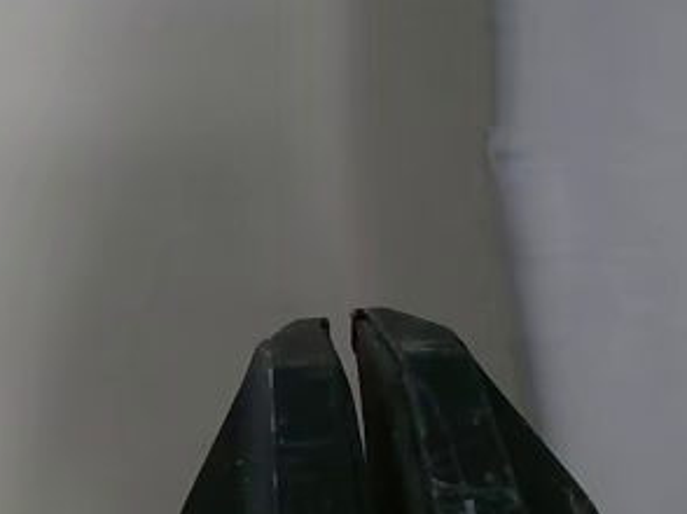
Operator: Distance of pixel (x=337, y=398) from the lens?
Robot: 3.0 inches
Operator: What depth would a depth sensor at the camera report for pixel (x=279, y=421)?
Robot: 2.9 inches
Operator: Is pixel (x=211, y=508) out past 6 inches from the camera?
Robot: nope
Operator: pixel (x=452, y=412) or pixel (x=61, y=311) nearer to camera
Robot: pixel (x=452, y=412)
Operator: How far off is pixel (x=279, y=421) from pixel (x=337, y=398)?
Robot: 0.2 inches
